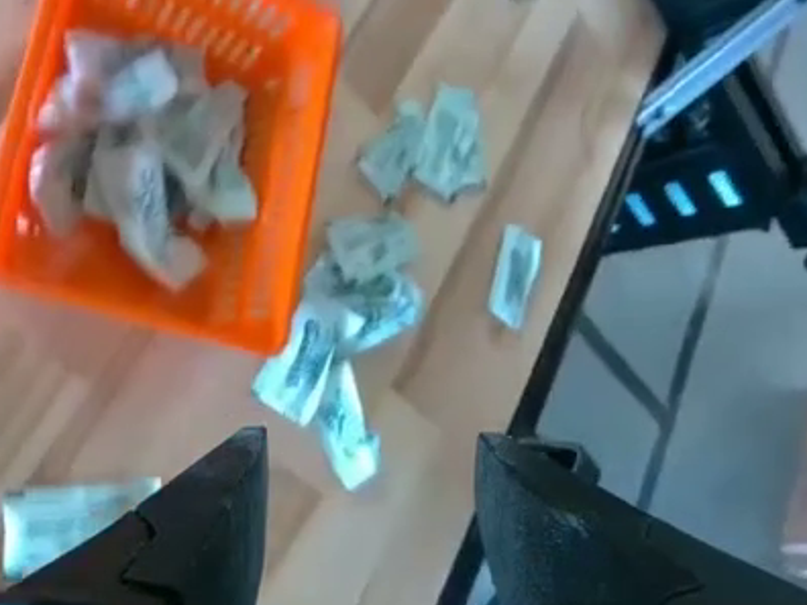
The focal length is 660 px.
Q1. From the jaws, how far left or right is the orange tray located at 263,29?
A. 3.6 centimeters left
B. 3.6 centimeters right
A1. A

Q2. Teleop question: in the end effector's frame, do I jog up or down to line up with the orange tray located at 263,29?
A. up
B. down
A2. A

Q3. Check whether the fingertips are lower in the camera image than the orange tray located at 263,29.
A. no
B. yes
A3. B

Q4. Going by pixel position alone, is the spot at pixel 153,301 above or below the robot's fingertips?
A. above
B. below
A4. A

